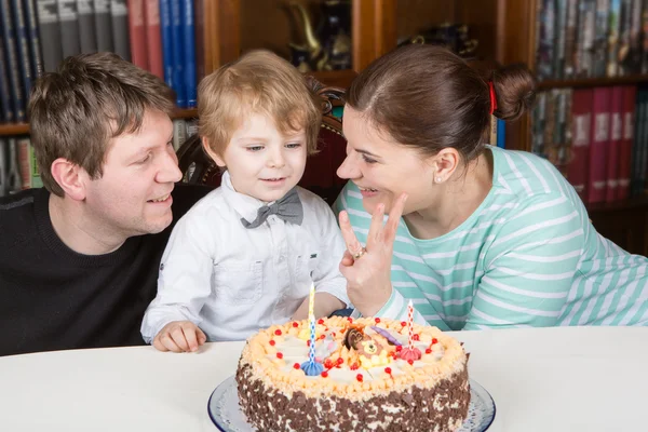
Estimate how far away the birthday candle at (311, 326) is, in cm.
109.9
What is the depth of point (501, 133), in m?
2.95
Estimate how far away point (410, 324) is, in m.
1.15
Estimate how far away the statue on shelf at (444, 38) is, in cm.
294.5
